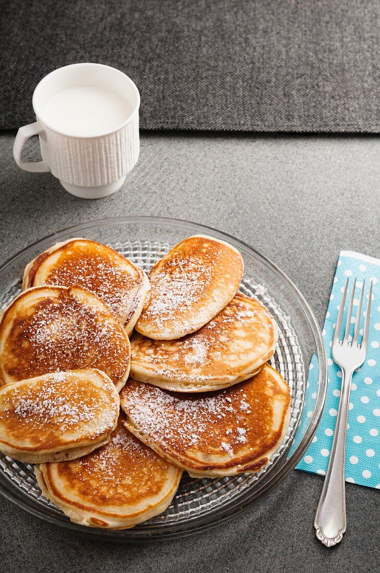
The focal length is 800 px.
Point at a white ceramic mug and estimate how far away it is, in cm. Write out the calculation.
Location: (84, 152)
Endpoints: (83, 197), (86, 63)
Size in the image = √((86 - 83)² + (197 - 63)²) = 134 px
Physical size ≈ 10.0 cm
Depth = focal length · physical size / size in the image = 800 · 10.0 / 134 = 59.7 cm
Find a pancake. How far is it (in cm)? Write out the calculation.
Location: (212, 424)
Endpoints: (126, 424), (288, 424)
Size in the image = 288 - 126 = 162 px
Physical size ≈ 10.1 cm
Depth = focal length · physical size / size in the image = 800 · 10.1 / 162 = 49.9 cm
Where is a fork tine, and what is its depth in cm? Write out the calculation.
Location: (367, 320)
Endpoints: (364, 349), (372, 281)
Size in the image = √((372 - 364)² + (349 - 281)²) = 68 px
Physical size ≈ 4.9 cm
Depth = focal length · physical size / size in the image = 800 · 4.9 / 68 = 57.6 cm
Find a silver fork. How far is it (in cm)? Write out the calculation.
Location: (337, 457)
Endpoints: (328, 546), (355, 278)
Size in the image = √((355 - 328)² + (546 - 278)²) = 269 px
Physical size ≈ 17.4 cm
Depth = focal length · physical size / size in the image = 800 · 17.4 / 269 = 51.7 cm
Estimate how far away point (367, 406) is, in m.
0.545
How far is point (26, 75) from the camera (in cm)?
70.7
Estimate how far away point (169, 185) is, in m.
0.658
